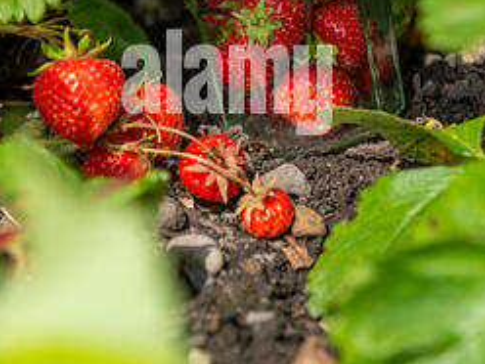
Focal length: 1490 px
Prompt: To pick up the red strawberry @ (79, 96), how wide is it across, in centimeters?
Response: Side to side, the width of the red strawberry @ (79, 96) is about 3.3cm.

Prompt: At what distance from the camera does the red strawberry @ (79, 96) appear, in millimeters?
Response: Along the camera's viewing axis, the red strawberry @ (79, 96) is 539mm out.

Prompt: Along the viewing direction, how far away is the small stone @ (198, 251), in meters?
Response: Along the camera's viewing axis, the small stone @ (198, 251) is 0.521m out.

